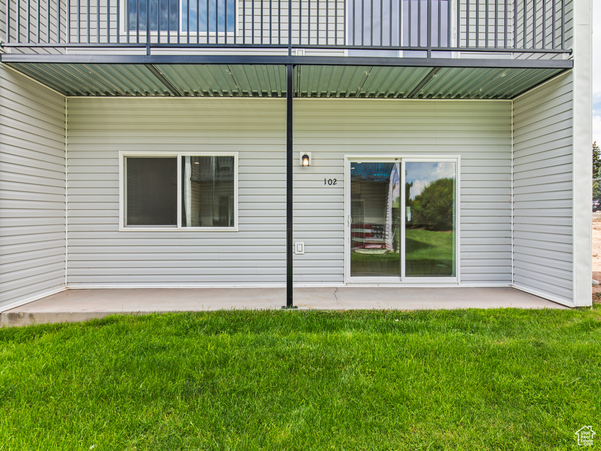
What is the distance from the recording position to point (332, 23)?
505cm

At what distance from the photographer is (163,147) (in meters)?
4.85

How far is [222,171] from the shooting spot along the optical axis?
4.91 meters

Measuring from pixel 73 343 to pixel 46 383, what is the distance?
0.69 meters

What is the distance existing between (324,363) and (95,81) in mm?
4588

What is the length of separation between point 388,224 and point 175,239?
11.1 ft

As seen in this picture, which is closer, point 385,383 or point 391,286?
point 385,383

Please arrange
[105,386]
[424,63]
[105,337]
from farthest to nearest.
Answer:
1. [424,63]
2. [105,337]
3. [105,386]

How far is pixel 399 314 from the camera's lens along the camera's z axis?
3.63 metres

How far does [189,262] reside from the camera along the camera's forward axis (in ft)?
16.0

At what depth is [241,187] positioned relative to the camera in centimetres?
489

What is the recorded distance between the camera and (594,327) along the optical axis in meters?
3.21

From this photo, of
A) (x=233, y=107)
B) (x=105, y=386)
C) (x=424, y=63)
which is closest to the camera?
(x=105, y=386)

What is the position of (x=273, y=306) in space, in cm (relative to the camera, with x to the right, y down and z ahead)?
(-33, 102, 388)

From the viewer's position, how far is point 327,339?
9.41 feet

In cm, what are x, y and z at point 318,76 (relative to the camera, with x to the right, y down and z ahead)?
(23, -194, 405)

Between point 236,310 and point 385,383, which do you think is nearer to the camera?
point 385,383

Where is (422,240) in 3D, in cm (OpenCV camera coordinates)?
(195, 24, 496)

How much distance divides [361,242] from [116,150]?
13.5 feet

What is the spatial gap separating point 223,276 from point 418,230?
3.19 meters

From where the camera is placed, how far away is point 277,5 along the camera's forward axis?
502cm

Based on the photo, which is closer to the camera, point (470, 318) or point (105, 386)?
point (105, 386)

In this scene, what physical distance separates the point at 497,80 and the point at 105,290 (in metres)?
6.34
